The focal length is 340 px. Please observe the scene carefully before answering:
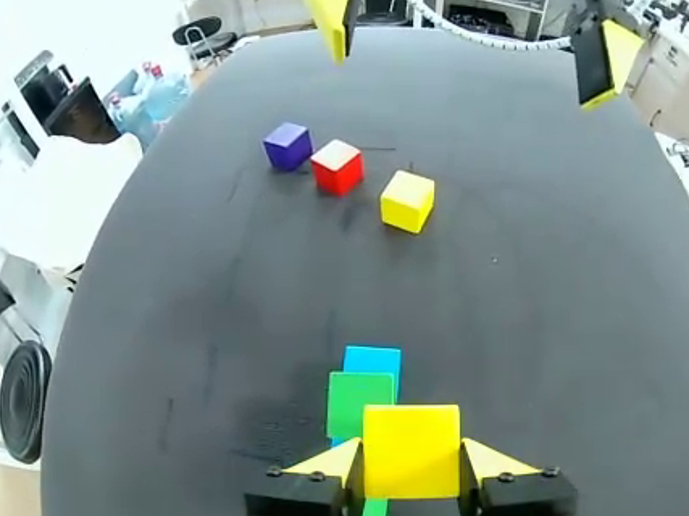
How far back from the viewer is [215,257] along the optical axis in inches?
10.69

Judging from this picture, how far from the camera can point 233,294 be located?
9.83 inches

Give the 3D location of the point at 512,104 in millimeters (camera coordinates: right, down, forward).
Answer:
(187, -194, 342)

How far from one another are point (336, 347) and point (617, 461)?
0.694ft

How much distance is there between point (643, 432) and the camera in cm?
14.4

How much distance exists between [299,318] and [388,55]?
1.323 feet

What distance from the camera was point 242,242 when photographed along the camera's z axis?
0.275 m

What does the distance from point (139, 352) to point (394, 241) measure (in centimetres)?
22.6

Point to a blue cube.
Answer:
[375,363]

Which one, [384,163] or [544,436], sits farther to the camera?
[384,163]

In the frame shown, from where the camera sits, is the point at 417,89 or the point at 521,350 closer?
the point at 521,350

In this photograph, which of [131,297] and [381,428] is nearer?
[381,428]

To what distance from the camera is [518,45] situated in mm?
229

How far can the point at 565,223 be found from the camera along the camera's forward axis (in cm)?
24.4

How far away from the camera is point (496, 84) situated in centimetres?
36.9

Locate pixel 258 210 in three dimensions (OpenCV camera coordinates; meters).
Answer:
(-0.075, -0.043, 0.291)

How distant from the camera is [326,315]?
229 mm

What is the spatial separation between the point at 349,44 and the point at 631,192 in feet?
1.092

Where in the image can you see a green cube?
[362,403]

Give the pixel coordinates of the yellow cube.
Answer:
(412, 450)
